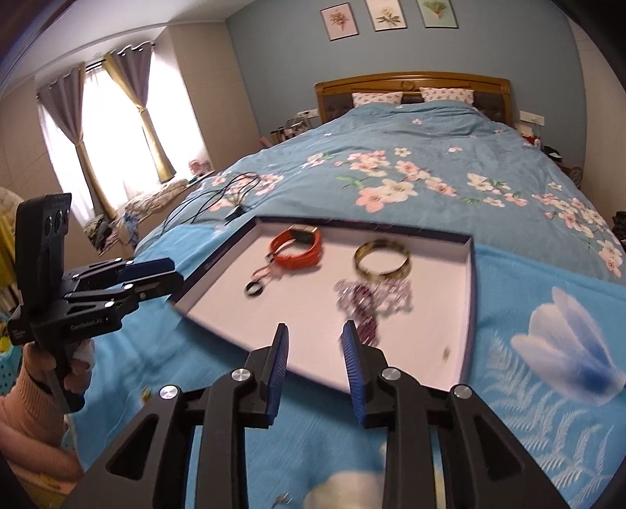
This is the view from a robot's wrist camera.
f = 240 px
<question>Compute the depth of pixel (x=405, y=252) in camera coordinates. Reply in plain English.</question>
<answer>25.2 cm from the camera.</answer>
<question>So how far is pixel (x=339, y=378) from pixel (x=290, y=98)? Reply in plain English.</question>
<answer>Somewhere around 277.4 cm.</answer>
<question>Checking: how far is pixel (x=129, y=175) from pixel (x=234, y=240)? Reply in plain English.</question>
<answer>~244.8 cm</answer>
<question>What depth would a depth sensor at the camera report for pixel (x=234, y=240)? Reply in plain English.</question>
<answer>It's about 32.8 cm away.</answer>
<question>am i right that pixel (x=445, y=271) is further from camera than pixel (x=339, y=378)</question>
<answer>Yes</answer>
<question>Pixel (x=290, y=98) is how far from the camera? Reply in plain English.</question>
<answer>211.7 cm from the camera.</answer>
